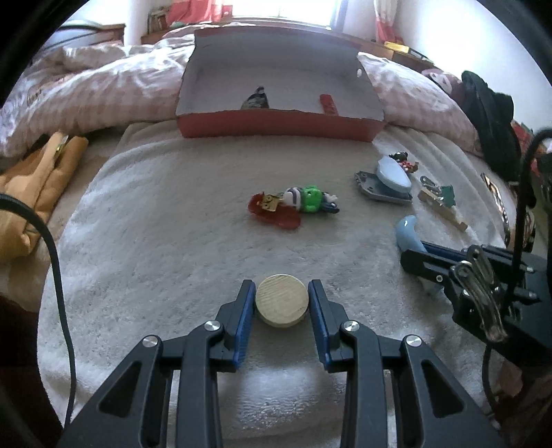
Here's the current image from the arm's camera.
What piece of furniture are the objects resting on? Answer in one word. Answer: Bed
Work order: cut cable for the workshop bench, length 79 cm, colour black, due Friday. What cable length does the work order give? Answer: 79 cm
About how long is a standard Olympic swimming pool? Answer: A standard Olympic swimming pool is 50 metres long.
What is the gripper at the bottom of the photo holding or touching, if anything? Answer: A round, pale wooden disc
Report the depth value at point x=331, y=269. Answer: 14.3 centimeters
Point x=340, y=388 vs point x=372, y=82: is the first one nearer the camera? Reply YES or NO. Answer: YES
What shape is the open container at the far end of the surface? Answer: Rectangular box
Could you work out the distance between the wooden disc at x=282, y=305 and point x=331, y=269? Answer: 5.0 centimeters
